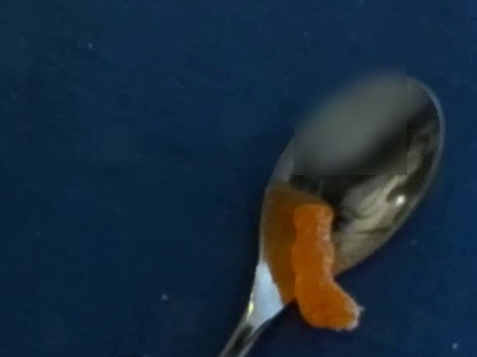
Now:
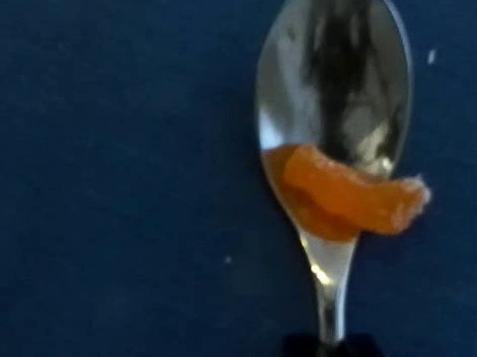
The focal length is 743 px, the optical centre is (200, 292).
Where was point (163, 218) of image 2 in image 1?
[104, 257]
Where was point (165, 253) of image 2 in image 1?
[105, 289]
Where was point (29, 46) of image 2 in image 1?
out of view
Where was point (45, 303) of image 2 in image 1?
out of view
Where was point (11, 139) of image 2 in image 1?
out of view
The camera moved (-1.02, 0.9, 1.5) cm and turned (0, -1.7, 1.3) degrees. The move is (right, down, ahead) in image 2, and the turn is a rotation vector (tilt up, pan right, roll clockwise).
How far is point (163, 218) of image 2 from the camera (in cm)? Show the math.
Same point in image 1: (104, 257)
Lens distortion: small
Without the rotation = (104, 257) rotated by (0, 1.7, -1.3) degrees = (126, 259)
Disparity in y = 259 - 218 = 41 px
Pixels from centre = 259 - 292 = -33 px
Depth = (focal length × move down - pixels from centre × move ahead) / disparity = (743 × 0.9 - (-33) × 1.5) / 41 = (668.7 - (-49.5)) / 41 = 718.2 / 41 = 17.5 cm
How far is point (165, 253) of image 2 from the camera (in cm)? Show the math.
Same point in image 1: (105, 289)
Lens distortion: small
Without the rotation = (105, 289) rotated by (0, 1.7, -1.3) degrees = (127, 291)
Disparity in x = 127 - 165 = -38 px
Pixels from centre = 127 - 200 = -73 px
Depth = (focal length × move right - pixels from centre × move ahead) / disparity = (743 × (-1.02) - (-73) × 1.5) / (-38) = (-757.86 - (-109.5)) / (-38) = -648.36 / (-38) = 17.1 cm
